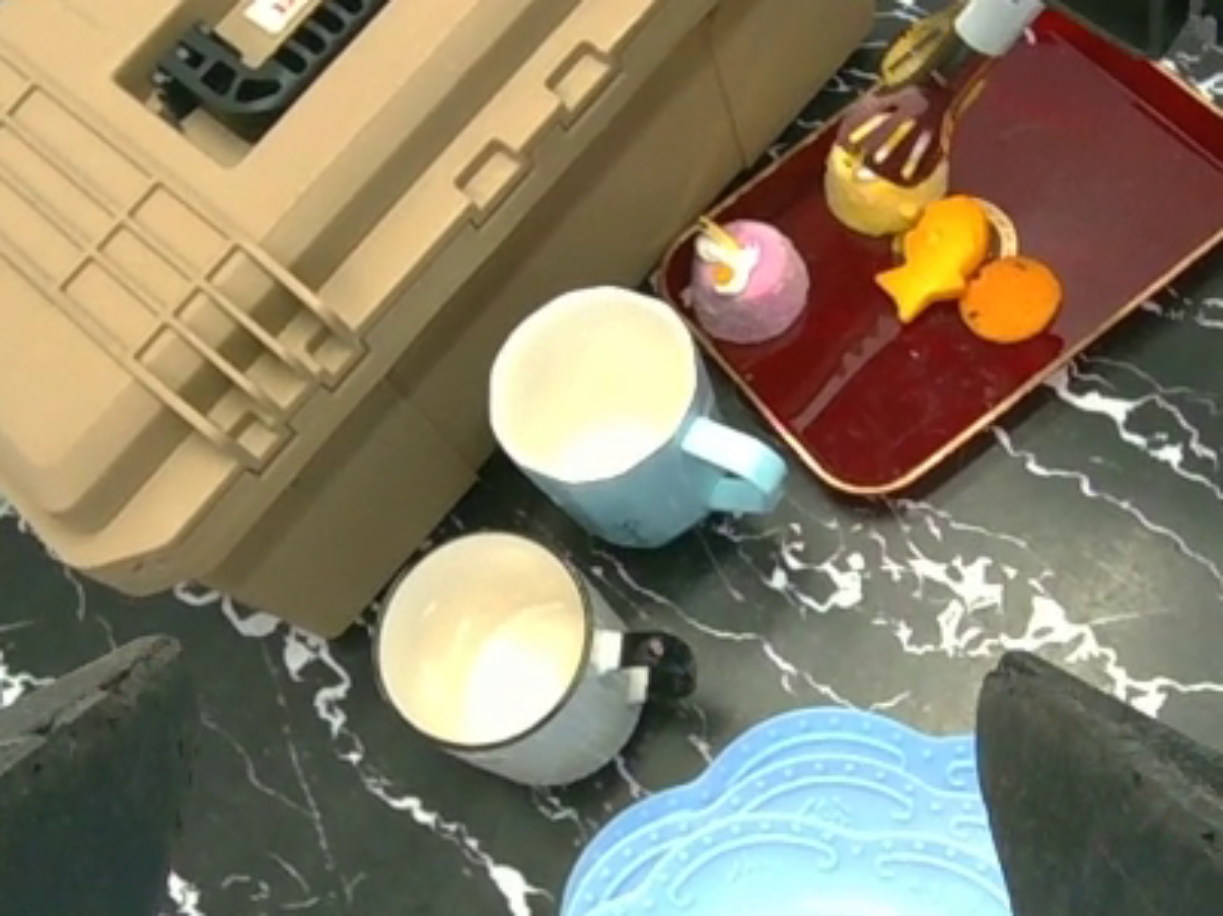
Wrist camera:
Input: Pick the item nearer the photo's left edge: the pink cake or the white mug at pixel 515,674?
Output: The white mug.
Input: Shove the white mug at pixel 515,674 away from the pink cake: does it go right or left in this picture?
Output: Left.
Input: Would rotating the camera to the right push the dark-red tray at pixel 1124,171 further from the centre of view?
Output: No.
